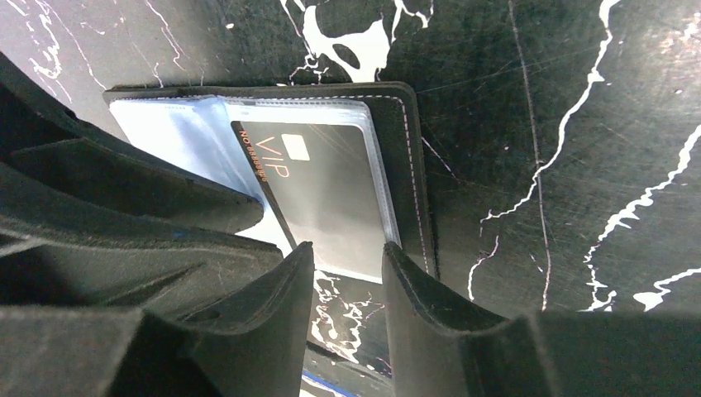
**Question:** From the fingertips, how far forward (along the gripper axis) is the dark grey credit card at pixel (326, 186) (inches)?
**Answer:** 0.5 in

